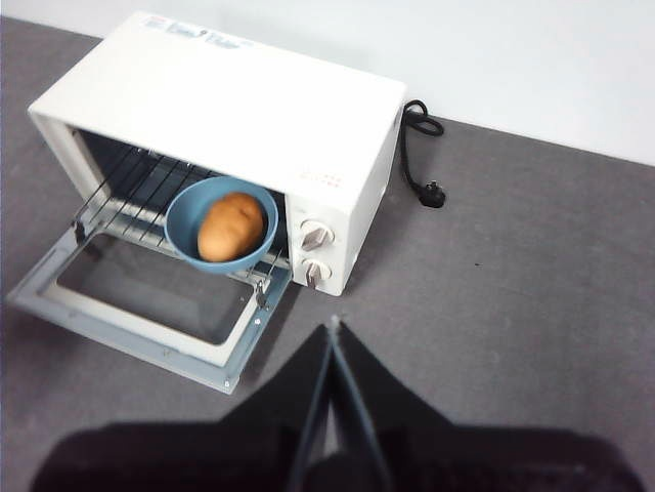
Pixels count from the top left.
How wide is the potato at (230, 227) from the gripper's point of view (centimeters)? About 7.0 centimeters.
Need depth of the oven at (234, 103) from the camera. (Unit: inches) Its depth is about 19.7 inches.
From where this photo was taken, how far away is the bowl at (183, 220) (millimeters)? 512 millimeters, roughly.
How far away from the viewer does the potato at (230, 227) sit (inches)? Around 18.9 inches.
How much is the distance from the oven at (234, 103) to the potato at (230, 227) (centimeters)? Around 13.7 centimeters, point to point.
